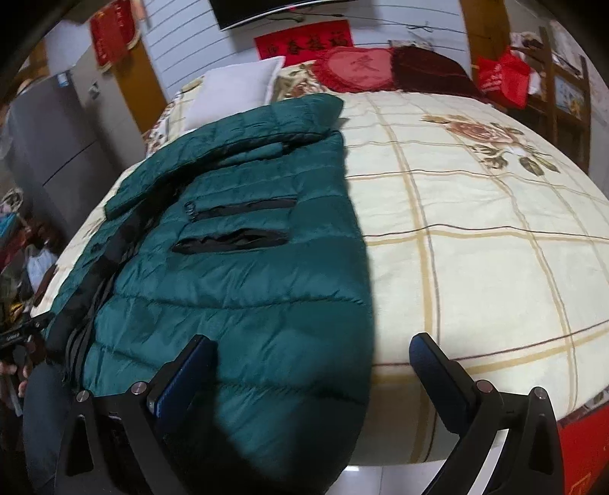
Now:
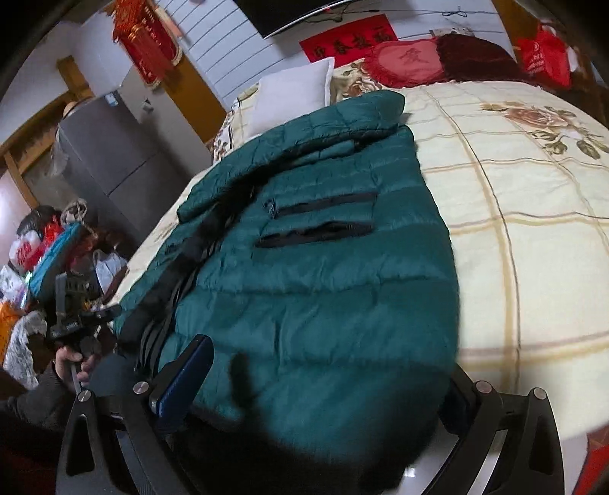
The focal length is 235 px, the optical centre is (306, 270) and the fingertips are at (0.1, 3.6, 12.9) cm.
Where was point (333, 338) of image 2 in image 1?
[242, 358]
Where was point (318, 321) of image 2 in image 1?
[227, 338]
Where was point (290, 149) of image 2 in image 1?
[217, 148]
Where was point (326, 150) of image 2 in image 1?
[253, 152]
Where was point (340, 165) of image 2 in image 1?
[264, 168]
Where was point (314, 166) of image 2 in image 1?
[239, 168]
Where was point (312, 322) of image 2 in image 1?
[222, 339]
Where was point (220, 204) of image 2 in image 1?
[144, 202]
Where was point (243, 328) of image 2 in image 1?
[156, 342]
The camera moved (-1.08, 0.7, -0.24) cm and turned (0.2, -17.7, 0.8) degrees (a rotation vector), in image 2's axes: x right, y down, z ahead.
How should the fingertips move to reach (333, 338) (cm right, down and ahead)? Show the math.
Same point in image 1: (242, 358)
Lens distortion: too large to triangulate
Estimated depth ~ 10.4 cm
Right of the camera = (x - centre x) * depth / focal length = (333 - 306) * 10.4 / 235 = 1.2 cm
Down from the camera = (y - centre y) * depth / focal length = (338 - 270) * 10.4 / 235 = 3.0 cm
Offset = (right, down, depth) - fingertips = (1.2, 3.0, 10.4) - (0.1, 3.6, 12.9) = (1.1, -0.6, -2.5) cm
Would closing now pinch that exact spot? maybe
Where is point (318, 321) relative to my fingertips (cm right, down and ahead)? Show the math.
Same point in image 1: (227, 338)
Lens distortion: too large to triangulate
Estimated depth ~ 11.3 cm
Right of the camera = (x - centre x) * depth / focal length = (318 - 306) * 11.3 / 235 = 0.6 cm
Down from the camera = (y - centre y) * depth / focal length = (321 - 270) * 11.3 / 235 = 2.5 cm
Offset = (right, down, depth) - fingertips = (0.6, 2.5, 11.3) - (0.1, 3.6, 12.9) = (0.5, -1.1, -1.6) cm
Would closing now pinch that exact spot? maybe
